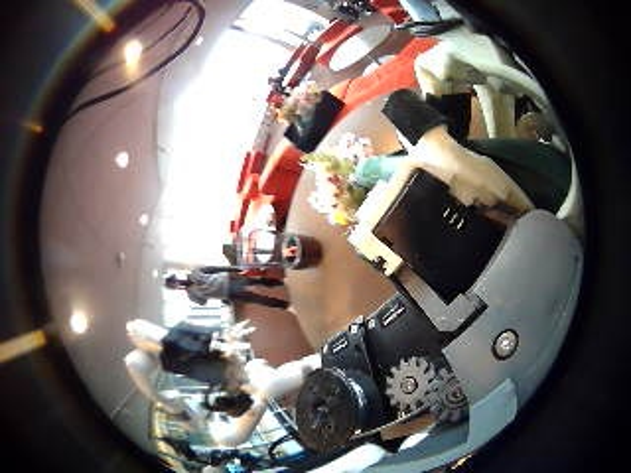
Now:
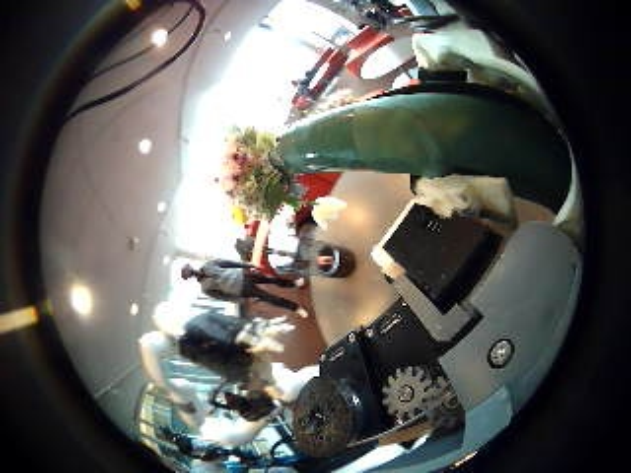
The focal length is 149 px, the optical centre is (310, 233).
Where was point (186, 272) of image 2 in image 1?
[172, 282]
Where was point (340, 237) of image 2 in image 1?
[308, 227]
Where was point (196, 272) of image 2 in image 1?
[183, 282]
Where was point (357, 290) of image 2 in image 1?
[328, 281]
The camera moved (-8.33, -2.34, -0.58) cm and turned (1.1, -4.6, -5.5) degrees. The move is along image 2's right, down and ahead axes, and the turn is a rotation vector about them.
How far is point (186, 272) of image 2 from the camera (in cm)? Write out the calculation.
Same point in image 1: (172, 282)
Lens distortion: too large to triangulate
Estimated depth ≈ 125.2 cm
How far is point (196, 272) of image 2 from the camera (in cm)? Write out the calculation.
Same point in image 1: (183, 282)
Lens distortion: too large to triangulate
Estimated depth ≈ 140.2 cm
